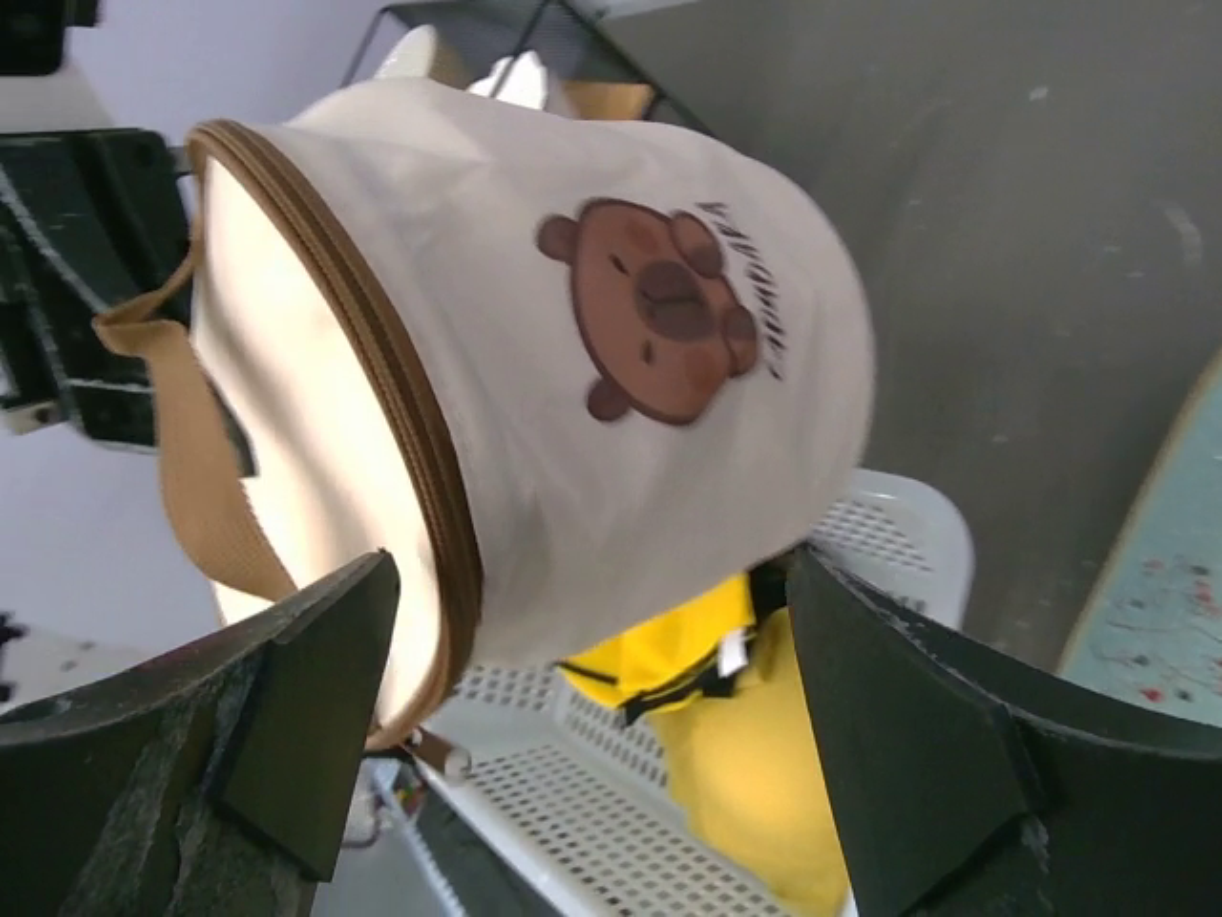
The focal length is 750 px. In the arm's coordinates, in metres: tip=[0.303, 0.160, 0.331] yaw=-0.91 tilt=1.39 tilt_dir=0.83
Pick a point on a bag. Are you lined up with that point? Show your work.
Bag: pixel (537, 354)
Where the gripper would land if lowered vertically: (1050, 716)
Offset right in the picture ≈ -0.001 m
Offset up in the picture ≈ 0.044 m
Picture right, in the arm's axes = (cos(yaw), sin(yaw)) = (cos(-0.91), sin(-0.91)) = (0.614, -0.790)
Picture up, in the arm's axes = (-sin(yaw), cos(yaw)) = (0.790, 0.614)
Move = offset right * picture right + offset up * picture up = -0.001 * (0.614, -0.790) + 0.044 * (0.790, 0.614) = (0.034, 0.028) m
New position = tip + move = (0.303, 0.160) + (0.034, 0.028) = (0.337, 0.188) m
Distance to move = sqrt(0.034^2 + 0.028^2) = 0.044 m
Lined up (within 0.02 m)? 0.044 >= 0.02, so no
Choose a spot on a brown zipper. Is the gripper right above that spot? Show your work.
Brown zipper: pixel (287, 195)
Where the gripper would land if lowered vertically: (1050, 716)
Offset right in the picture ≈ -0.017 m
Offset up in the picture ≈ 0.061 m
Picture right, in the arm's axes = (cos(yaw), sin(yaw)) = (cos(-0.91), sin(-0.91)) = (0.614, -0.790)
Picture up, in the arm's axes = (-sin(yaw), cos(yaw)) = (0.790, 0.614)
Move = offset right * picture right + offset up * picture up = -0.017 * (0.614, -0.790) + 0.061 * (0.790, 0.614) = (0.038, 0.051) m
New position = tip + move = (0.303, 0.160) + (0.038, 0.051) = (0.341, 0.211) m
Distance to move = sqrt(0.038^2 + 0.051^2) = 0.064 m
Lined up (within 0.02 m)? 0.064 >= 0.02, so no
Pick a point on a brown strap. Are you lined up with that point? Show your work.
Brown strap: pixel (214, 524)
Where the gripper would land if lowered vertically: (1050, 716)
Offset right in the picture ≈ -0.081 m
Offset up in the picture ≈ 0.018 m
Picture right, in the arm's axes = (cos(yaw), sin(yaw)) = (cos(-0.91), sin(-0.91)) = (0.614, -0.790)
Picture up, in the arm's axes = (-sin(yaw), cos(yaw)) = (0.790, 0.614)
Move = offset right * picture right + offset up * picture up = -0.081 * (0.614, -0.790) + 0.018 * (0.790, 0.614) = (-0.036, 0.075) m
New position = tip + move = (0.303, 0.160) + (-0.036, 0.075) = (0.267, 0.235) m
Distance to move = sqrt((-0.036)^2 + 0.075^2) = 0.083 m
Lined up (within 0.02 m)? 0.083 >= 0.02, so no
